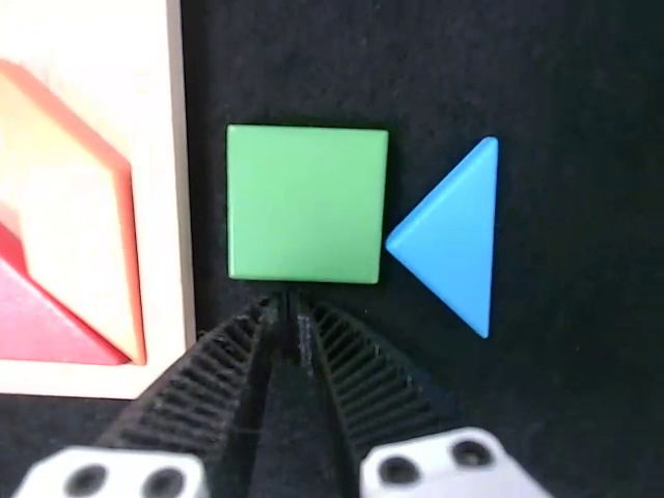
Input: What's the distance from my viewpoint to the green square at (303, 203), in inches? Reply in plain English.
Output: The green square at (303, 203) has a depth from the camera of 4.4 in.
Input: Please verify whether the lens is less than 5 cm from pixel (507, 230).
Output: No
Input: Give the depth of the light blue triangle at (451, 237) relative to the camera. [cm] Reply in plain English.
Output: From the lens, the light blue triangle at (451, 237) is about 11.2 cm away.
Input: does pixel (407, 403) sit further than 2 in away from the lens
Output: Yes
